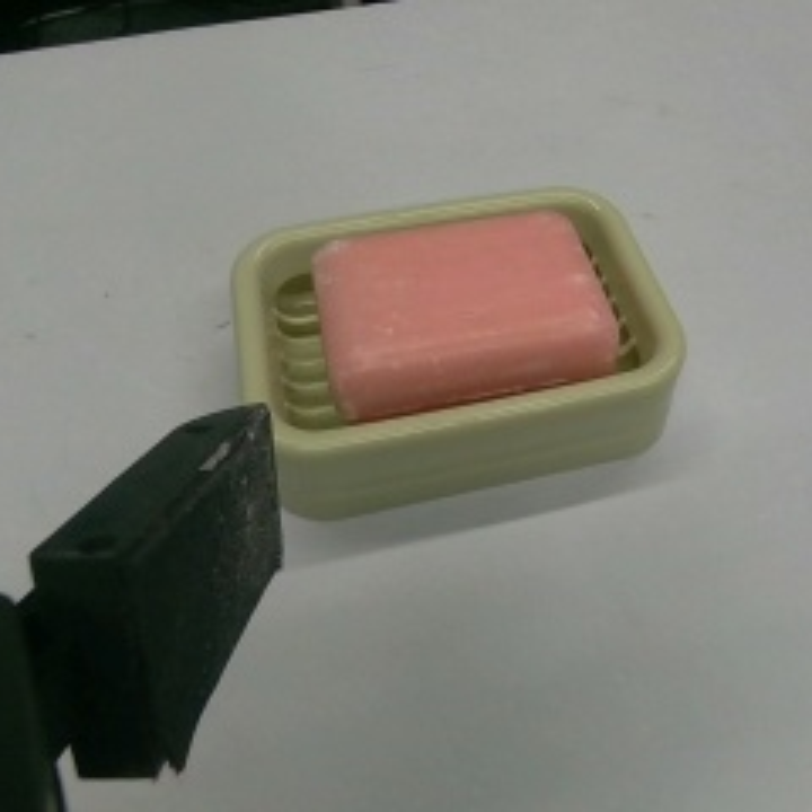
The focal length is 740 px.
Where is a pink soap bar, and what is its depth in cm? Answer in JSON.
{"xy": [461, 312], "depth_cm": 19.0}
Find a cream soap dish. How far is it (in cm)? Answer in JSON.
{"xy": [448, 451], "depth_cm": 19.4}
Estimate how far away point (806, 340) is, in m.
0.249
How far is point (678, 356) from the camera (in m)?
0.201
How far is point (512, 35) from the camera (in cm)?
35.1
